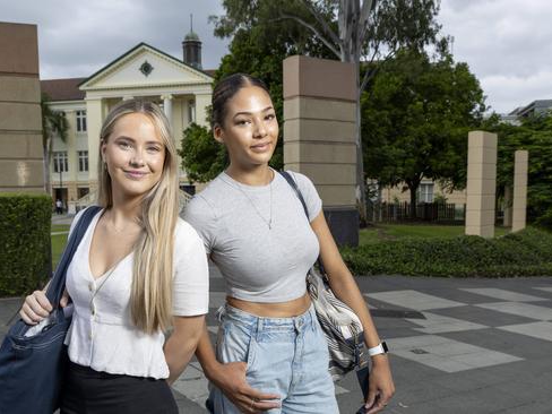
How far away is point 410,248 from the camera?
1196 cm

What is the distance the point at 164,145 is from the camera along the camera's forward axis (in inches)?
67.1

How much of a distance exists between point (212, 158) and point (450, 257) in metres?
15.6

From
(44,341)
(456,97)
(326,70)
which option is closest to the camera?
(44,341)

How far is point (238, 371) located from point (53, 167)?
2144 inches

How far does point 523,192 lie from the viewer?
17.7 m

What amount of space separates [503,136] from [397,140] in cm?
722

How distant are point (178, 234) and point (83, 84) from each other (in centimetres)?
4888

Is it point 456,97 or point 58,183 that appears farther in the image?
point 58,183

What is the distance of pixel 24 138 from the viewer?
330 inches

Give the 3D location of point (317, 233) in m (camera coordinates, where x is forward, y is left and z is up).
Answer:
(2.16, -0.17, -0.11)

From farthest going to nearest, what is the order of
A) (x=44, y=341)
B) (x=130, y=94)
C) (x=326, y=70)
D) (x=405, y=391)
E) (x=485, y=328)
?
1. (x=130, y=94)
2. (x=326, y=70)
3. (x=485, y=328)
4. (x=405, y=391)
5. (x=44, y=341)

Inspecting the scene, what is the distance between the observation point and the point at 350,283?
85.8 inches

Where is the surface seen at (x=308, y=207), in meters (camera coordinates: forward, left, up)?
(2.14, -0.13, 0.00)

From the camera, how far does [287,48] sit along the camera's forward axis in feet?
73.0

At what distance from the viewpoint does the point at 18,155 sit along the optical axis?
8359 mm

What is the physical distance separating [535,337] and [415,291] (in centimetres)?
320

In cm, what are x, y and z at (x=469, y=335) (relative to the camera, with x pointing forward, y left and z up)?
(649, -236, -156)

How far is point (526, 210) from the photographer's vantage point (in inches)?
754

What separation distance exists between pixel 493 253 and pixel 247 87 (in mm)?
12047

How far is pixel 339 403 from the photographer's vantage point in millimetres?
4095

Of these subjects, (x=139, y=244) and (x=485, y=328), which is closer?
(x=139, y=244)
